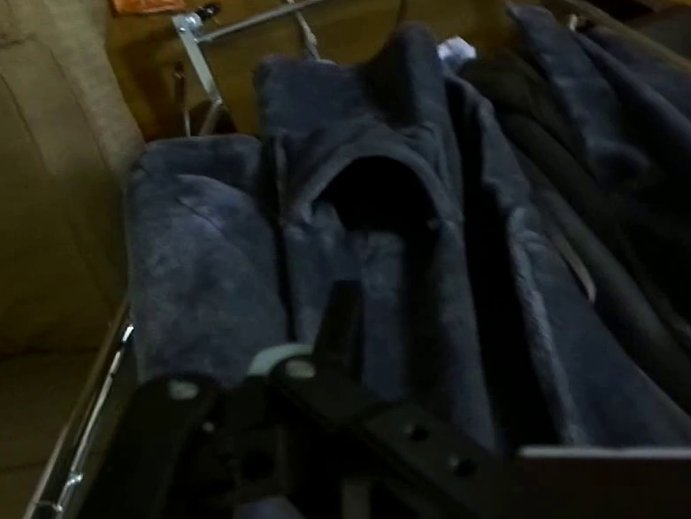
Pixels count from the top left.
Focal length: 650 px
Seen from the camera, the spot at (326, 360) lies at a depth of 4.8 inches.
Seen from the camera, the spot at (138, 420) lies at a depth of 4.1 inches.
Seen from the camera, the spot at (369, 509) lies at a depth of 3.9 inches.
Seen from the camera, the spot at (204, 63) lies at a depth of 53.2 inches.
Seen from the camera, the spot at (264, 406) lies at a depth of 4.5 inches.
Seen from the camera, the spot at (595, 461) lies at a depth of 3.7 inches.
